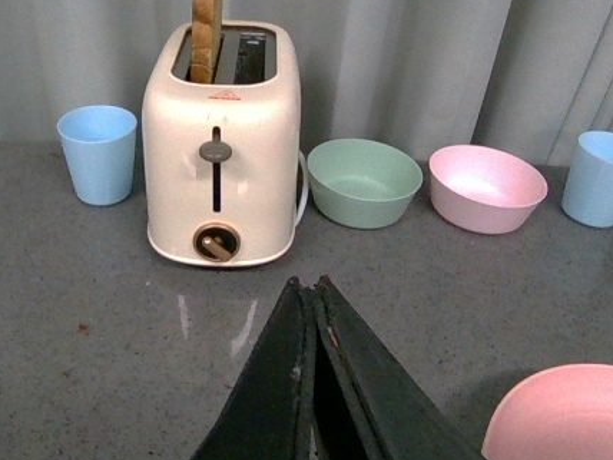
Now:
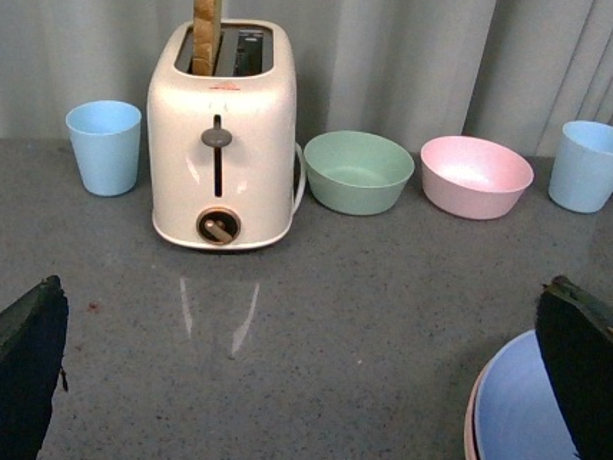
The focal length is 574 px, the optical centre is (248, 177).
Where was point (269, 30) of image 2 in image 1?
[272, 33]
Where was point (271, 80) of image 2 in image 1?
[273, 89]
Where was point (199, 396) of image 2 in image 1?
[194, 429]
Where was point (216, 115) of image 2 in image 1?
[216, 127]
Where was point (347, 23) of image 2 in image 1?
[353, 26]
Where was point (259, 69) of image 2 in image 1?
[262, 75]
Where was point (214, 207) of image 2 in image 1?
[212, 222]
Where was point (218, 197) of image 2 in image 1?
[216, 212]
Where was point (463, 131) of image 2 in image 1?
[473, 138]
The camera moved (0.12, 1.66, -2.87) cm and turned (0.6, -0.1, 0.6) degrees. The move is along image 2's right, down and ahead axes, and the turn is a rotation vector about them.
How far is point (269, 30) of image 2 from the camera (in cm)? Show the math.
In image 1: (272, 33)
Lens distortion: small
Corrected for the turn = (272, 33) rotated by (-0.6, 0.1, -0.6) degrees = (271, 39)
Shift in y = 39 - 30 = 9 px, too small to triangulate
Estimated depth ≈ 61.3 cm
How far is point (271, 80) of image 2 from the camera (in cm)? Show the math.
In image 1: (273, 89)
Lens distortion: small
Corrected for the turn = (273, 89) rotated by (-0.6, 0.1, -0.6) degrees = (273, 95)
Shift in y = 95 - 80 = 15 px
Pixels from centre = 95 - 177 = -82 px
Depth = (focal length · move down - pixels from centre · move ahead) / shift = (574 · 1.66 - (-82) · (-2.87)) / 15 = (952.84 - 235.34) / 15 = 717.5 / 15 = 47.8 cm
